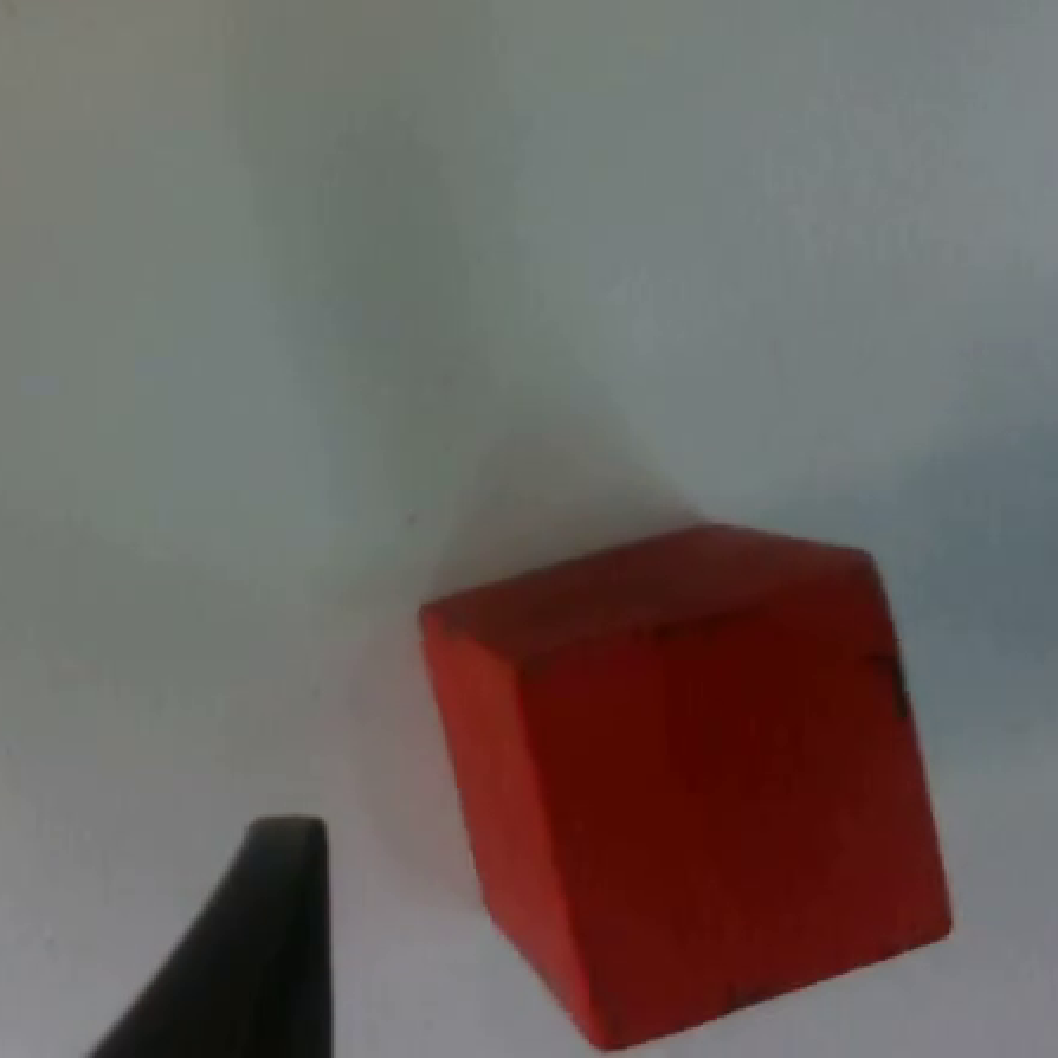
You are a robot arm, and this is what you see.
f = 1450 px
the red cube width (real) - 65 millimetres.
